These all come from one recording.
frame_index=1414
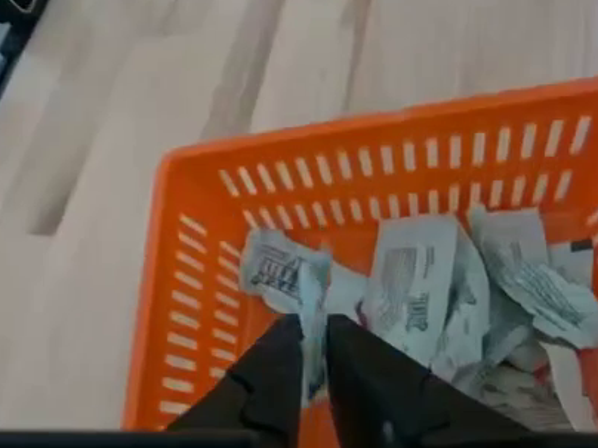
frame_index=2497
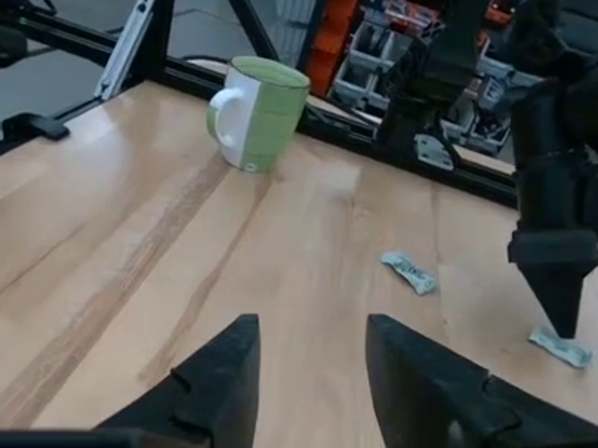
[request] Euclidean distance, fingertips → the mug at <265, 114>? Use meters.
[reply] 0.40 m
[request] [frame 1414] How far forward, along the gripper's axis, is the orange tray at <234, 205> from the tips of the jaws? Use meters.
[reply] 0.08 m
